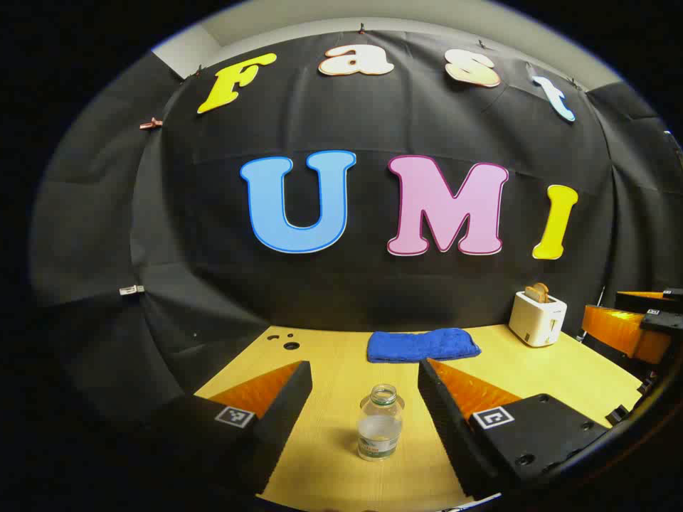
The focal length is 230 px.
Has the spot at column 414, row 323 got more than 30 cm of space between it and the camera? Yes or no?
Yes
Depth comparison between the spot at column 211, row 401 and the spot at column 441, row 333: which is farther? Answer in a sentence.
Between the spot at column 211, row 401 and the spot at column 441, row 333, the more distant from the lens is the spot at column 441, row 333.
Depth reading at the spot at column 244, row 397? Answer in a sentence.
In camera coordinates, the spot at column 244, row 397 has a depth of 9.2 cm.
